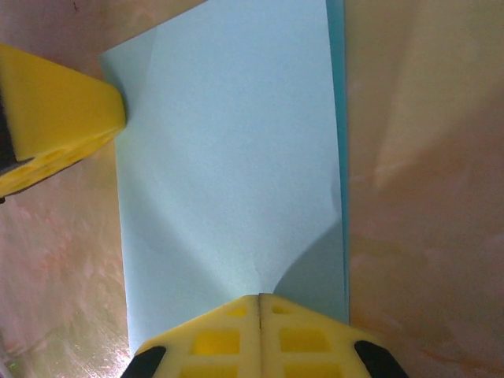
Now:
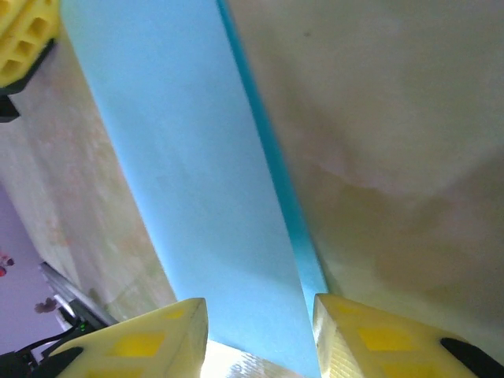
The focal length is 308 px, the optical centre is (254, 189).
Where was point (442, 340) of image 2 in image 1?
on the gripper
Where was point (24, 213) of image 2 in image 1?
out of view
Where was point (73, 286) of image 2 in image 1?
out of view
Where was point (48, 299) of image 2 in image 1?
out of view
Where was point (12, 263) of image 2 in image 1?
out of view
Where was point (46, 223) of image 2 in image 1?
out of view
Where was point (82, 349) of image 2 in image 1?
on the gripper
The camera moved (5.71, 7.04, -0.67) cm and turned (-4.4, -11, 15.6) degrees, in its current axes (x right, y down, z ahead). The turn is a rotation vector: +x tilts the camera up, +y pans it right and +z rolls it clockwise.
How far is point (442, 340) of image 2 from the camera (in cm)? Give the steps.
In image 1: it moves with the camera, so can't triangulate
Estimated depth: about 6.3 cm
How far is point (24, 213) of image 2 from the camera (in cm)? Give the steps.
In image 1: out of view, so can't triangulate
Estimated depth: about 47.5 cm
